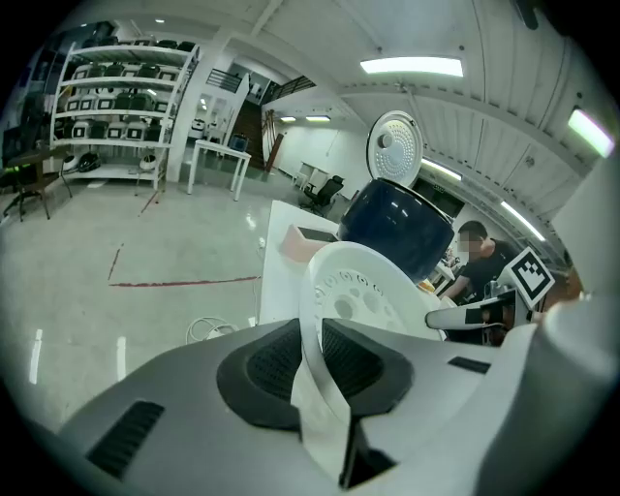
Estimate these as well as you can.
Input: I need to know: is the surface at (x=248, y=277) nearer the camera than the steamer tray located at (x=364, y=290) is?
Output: no
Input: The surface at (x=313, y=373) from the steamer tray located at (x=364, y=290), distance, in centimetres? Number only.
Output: 12
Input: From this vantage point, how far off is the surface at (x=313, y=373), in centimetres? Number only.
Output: 9
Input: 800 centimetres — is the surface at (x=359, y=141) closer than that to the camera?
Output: yes
